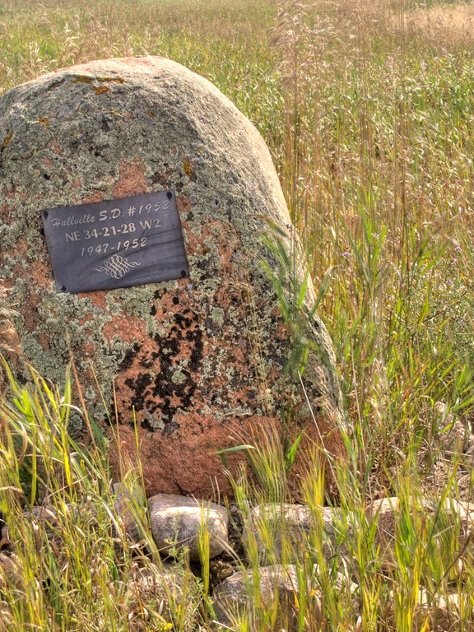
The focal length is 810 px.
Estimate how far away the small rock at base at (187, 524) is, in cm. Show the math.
Edge pixels: (150, 526), (228, 526)
True span ~ 20.2 cm
Span in the image = 228 - 150 = 78 px
Distance from the camera = focal length * true span / span in the image = 810 * 20.2 / 78 = 209.8 cm
